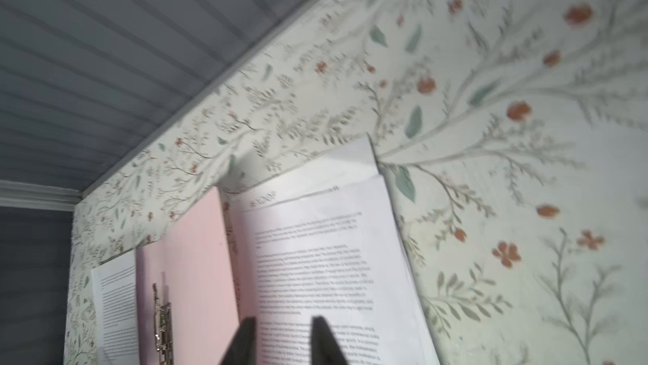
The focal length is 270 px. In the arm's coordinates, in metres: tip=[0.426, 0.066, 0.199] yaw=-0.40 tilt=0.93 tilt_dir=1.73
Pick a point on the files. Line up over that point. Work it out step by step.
Files: pixel (321, 255)
Where the gripper would land: (401, 288)
Gap right in the image: about -0.080 m
Gap up in the image: about 0.028 m
Image right, in the arm's axes = (cos(yaw), sin(yaw)) = (cos(-0.40), sin(-0.40)) = (0.921, -0.389)
Image up, in the arm's axes = (-sin(yaw), cos(yaw)) = (0.389, 0.921)
Move = gap right * image right + gap up * image up = -0.080 * (0.921, -0.389) + 0.028 * (0.389, 0.921) = (-0.063, 0.057) m
Target = tip + move = (0.426, 0.066) + (-0.063, 0.057) = (0.363, 0.123) m
Distance to move = sqrt((-0.063)^2 + 0.057^2) = 0.085 m
Lined up already (within 0.02 m)? 0.085 >= 0.02, so no
